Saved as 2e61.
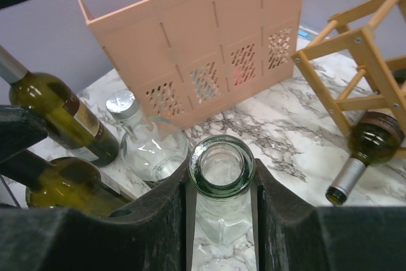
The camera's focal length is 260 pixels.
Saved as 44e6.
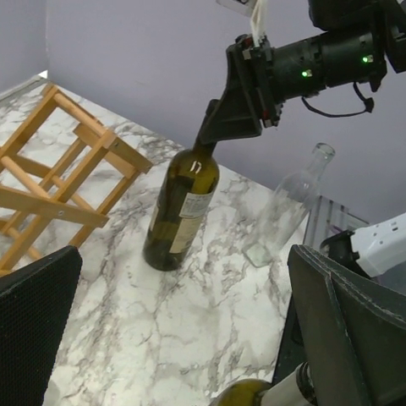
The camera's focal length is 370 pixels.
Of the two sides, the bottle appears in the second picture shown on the right.
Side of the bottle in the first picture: left.
